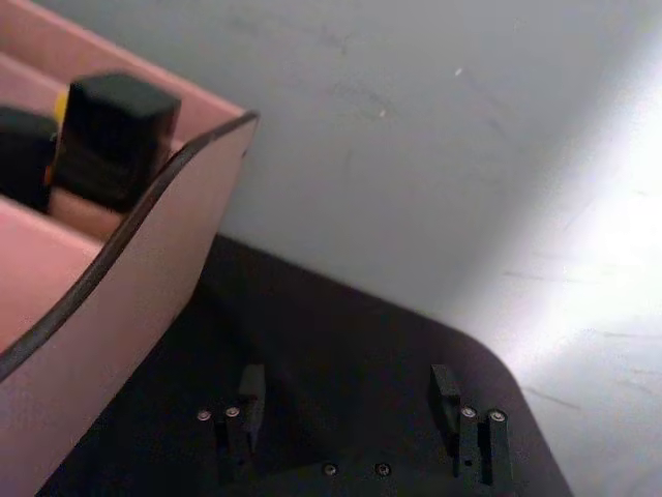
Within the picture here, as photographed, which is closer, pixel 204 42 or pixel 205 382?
pixel 205 382

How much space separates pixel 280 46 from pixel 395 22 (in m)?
0.08

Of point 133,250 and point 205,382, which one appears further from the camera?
point 205,382

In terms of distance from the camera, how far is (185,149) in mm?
149

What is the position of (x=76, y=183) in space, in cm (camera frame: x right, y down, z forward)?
(-9.1, -2.3, 14.5)

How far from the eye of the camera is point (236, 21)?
0.947 ft

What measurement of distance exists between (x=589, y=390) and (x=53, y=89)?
560 millimetres

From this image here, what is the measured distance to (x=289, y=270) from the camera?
0.36m

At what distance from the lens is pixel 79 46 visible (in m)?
0.21

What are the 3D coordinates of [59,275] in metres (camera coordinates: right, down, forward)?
(-0.091, 0.009, 0.137)

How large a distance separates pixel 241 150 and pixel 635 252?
36.8cm

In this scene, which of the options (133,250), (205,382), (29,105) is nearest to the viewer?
(133,250)

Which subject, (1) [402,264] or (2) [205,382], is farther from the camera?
(1) [402,264]

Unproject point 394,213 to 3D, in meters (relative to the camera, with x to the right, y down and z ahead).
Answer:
(0.058, -0.031, 0.360)

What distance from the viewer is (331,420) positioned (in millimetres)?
258

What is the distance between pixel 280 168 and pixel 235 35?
0.340 feet

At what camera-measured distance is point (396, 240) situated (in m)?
0.37

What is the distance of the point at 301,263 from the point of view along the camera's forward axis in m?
0.39

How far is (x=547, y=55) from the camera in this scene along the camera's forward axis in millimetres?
292

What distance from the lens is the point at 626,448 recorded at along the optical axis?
0.52 meters

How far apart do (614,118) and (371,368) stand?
0.885 feet

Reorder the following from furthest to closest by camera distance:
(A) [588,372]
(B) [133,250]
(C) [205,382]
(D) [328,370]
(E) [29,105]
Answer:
(A) [588,372] → (D) [328,370] → (C) [205,382] → (E) [29,105] → (B) [133,250]

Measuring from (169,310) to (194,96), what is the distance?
11.8 centimetres
